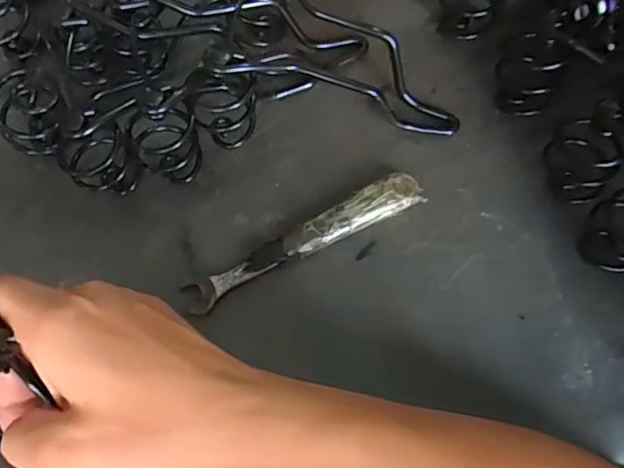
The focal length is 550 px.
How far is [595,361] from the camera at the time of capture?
1.126 feet

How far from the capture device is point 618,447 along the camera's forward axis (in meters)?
0.33

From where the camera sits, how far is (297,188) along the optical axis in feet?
1.24

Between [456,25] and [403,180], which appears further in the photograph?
[456,25]

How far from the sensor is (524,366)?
13.50 inches

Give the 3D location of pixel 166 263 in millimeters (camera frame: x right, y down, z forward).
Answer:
(-97, 19, 359)

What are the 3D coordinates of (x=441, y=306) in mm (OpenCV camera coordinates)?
(82, 46, 352)

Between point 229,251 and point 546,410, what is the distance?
0.22 m

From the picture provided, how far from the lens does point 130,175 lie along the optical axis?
37.1cm

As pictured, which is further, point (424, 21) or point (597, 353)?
point (424, 21)

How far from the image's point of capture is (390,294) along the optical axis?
35.5 cm

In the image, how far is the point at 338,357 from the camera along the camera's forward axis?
0.35 meters

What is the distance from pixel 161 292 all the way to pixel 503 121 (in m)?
0.26

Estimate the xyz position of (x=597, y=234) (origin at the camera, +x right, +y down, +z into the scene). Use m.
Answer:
(0.184, 0.000, 0.363)

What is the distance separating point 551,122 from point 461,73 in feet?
0.23

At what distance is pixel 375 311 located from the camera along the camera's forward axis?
13.98 inches

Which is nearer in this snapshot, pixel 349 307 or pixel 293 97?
pixel 349 307

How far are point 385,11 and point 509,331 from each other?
251 mm

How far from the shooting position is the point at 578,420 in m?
0.33

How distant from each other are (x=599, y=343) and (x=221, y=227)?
0.25 metres
